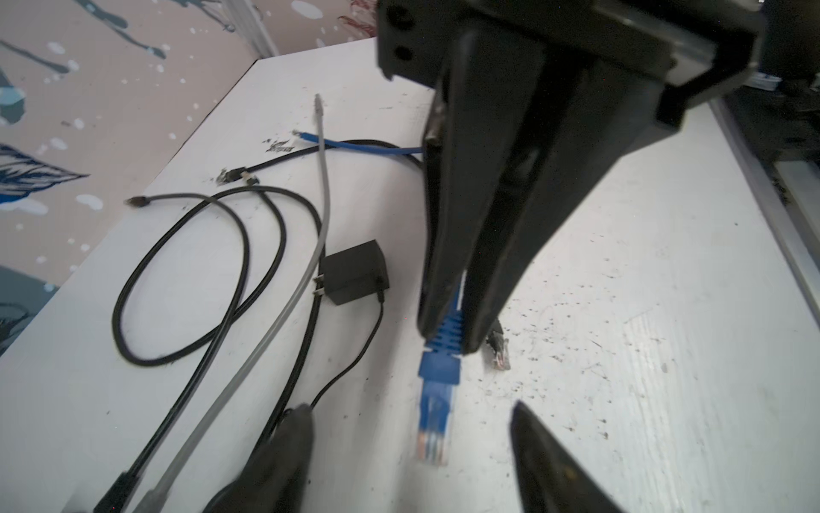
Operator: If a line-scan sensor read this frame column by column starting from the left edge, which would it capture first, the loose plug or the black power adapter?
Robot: the black power adapter
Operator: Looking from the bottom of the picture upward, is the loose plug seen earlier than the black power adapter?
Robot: yes
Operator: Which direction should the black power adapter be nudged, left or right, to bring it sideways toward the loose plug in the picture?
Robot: right
